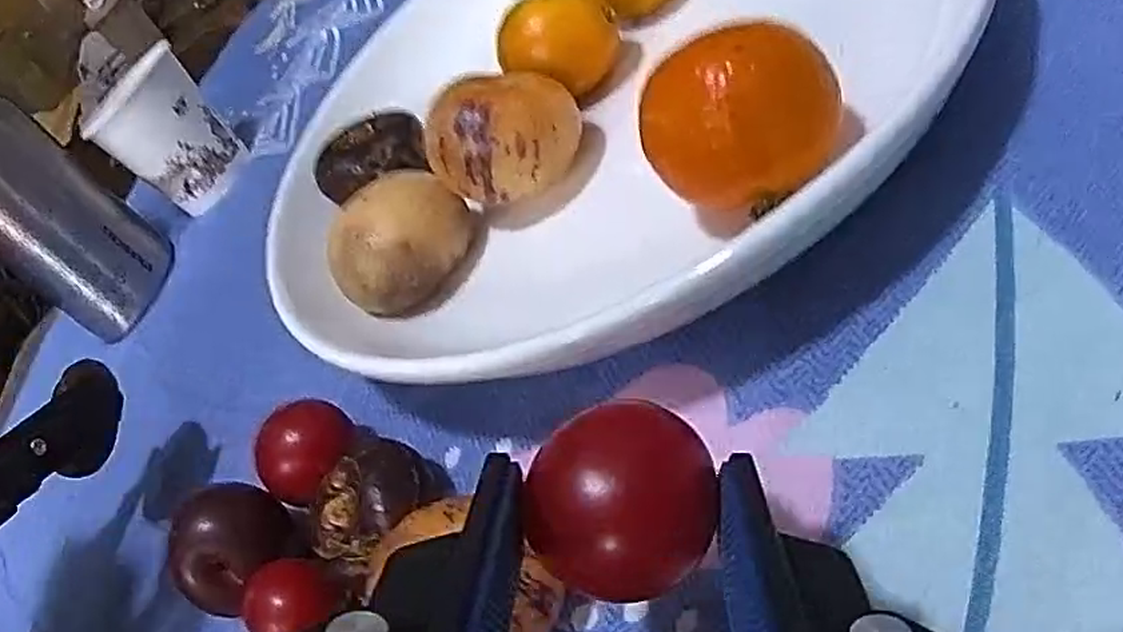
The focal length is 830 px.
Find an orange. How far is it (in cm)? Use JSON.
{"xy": [739, 116], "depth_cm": 16.5}
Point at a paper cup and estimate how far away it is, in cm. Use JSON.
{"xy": [152, 123], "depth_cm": 38.4}
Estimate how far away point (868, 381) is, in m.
0.163
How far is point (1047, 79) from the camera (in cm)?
18.3
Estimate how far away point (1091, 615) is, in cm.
11.2
